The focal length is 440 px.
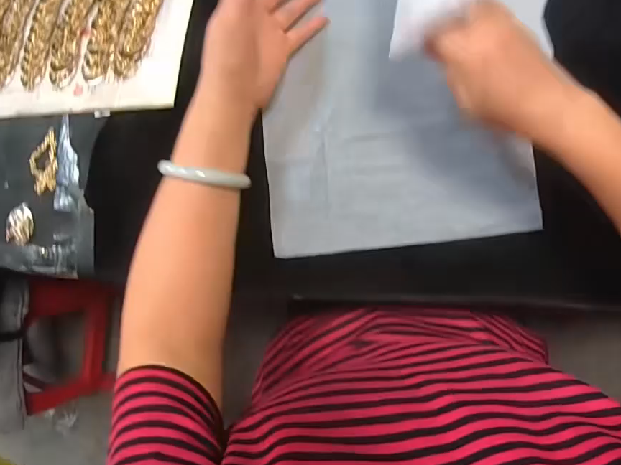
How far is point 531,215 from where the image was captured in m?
0.378

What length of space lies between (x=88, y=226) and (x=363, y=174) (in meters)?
0.275

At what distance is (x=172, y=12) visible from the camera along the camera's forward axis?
39.3 cm

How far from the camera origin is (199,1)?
0.392 m

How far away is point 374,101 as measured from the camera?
38.8cm

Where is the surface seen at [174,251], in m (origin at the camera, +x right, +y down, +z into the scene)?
(-0.099, 0.013, 0.311)

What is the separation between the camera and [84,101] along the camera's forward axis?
408mm

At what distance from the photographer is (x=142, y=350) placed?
0.306 meters

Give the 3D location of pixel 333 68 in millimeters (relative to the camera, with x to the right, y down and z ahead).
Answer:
(19, -153, 393)

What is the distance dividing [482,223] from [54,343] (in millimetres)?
1207

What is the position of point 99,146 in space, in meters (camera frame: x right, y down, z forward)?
(-0.216, -0.086, 0.407)

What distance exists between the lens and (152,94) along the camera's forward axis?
39.6 cm

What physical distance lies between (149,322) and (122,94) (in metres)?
0.235

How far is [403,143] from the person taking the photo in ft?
1.268

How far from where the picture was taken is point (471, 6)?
243 mm
